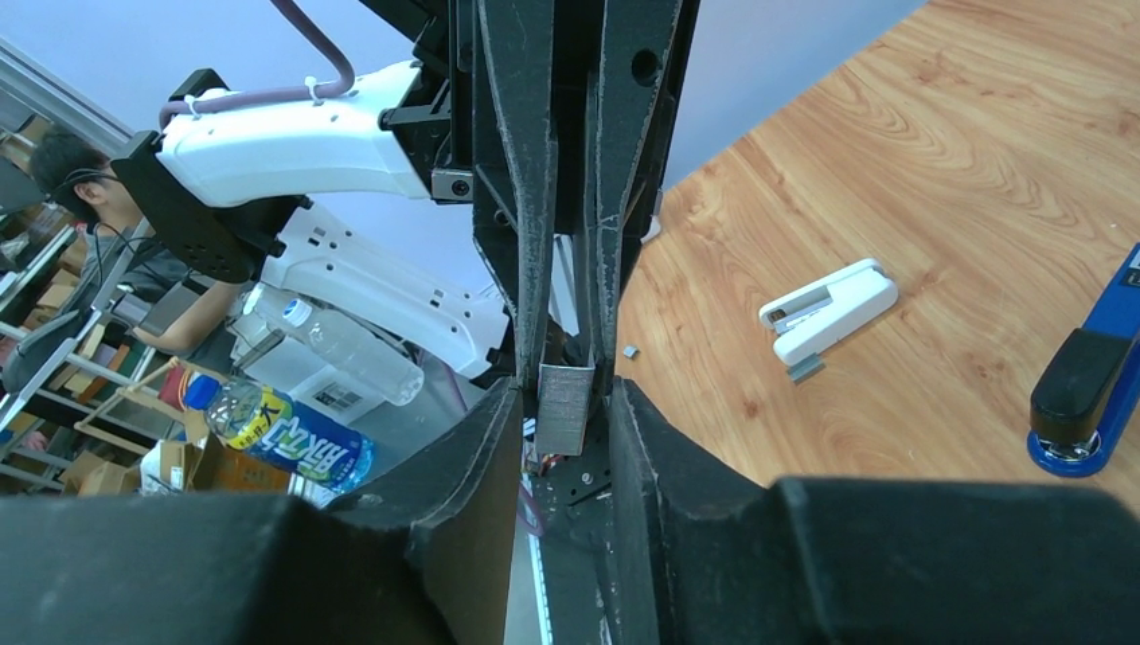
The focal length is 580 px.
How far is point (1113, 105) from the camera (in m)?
0.44
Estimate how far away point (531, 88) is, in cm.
14.3
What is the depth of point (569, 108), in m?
0.16
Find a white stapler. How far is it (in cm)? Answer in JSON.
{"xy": [824, 309], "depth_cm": 46.9}
